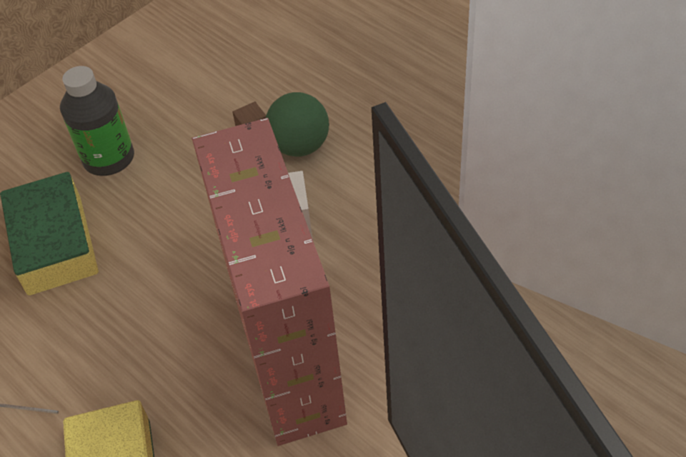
From where the picture was taken, the ball at column 298, row 123 is about 950 mm away.
From where the picture was taken, the surface at column 424, row 161 is about 438 mm away.
Looking through the camera, the bottle at column 95, row 123 is about 942 mm away.
The depth of the sponge at column 48, row 233 is 904 mm.
Between the box at column 274, row 279 and the surface at column 489, row 135, the one more in the foreground is the box at column 274, row 279.
The surface at column 319, row 360 has a depth from the camera of 713 mm.
The estimated distance from the sponge at column 48, row 233 to the bottle at column 95, row 123 is 121 mm.
